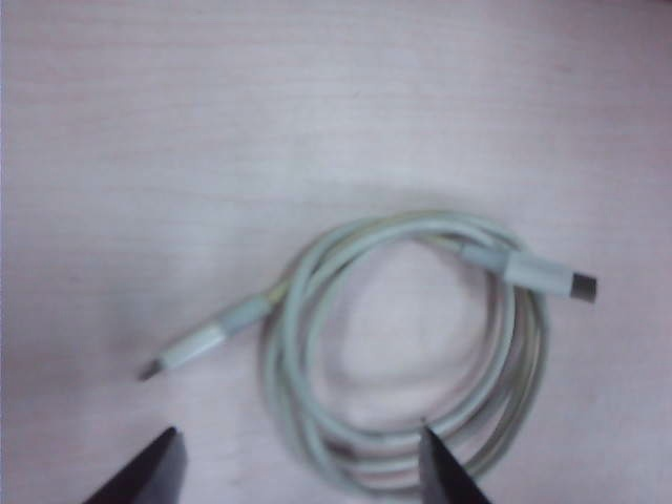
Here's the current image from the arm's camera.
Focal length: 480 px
The depth at the point at (x=228, y=351) is 120 mm.
The straight-line distance between the point at (x=339, y=49) and the point at (x=501, y=250) is 69 mm.
The point at (x=612, y=28) and the point at (x=162, y=112) sit about 135 mm from each other.
Looking at the point at (x=280, y=209) and the point at (x=600, y=133), the one further back is the point at (x=600, y=133).
Seen from the camera, of the point at (x=162, y=112) and the point at (x=612, y=28) the further one is the point at (x=612, y=28).
The camera's distance to the point at (x=339, y=49) comes out to 123 mm.
From the viewpoint of this photo, the point at (x=501, y=250) is 134 mm away.
